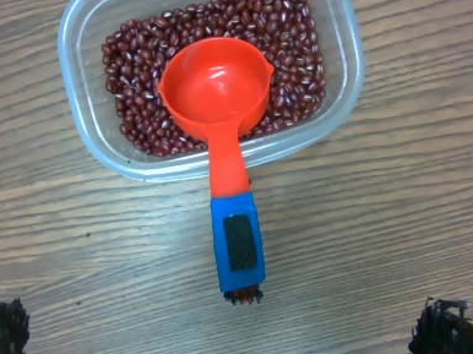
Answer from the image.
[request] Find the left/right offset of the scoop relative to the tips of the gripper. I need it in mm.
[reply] Left: 7 mm.
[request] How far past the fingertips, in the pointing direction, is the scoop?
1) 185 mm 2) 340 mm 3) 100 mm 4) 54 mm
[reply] 1) 185 mm
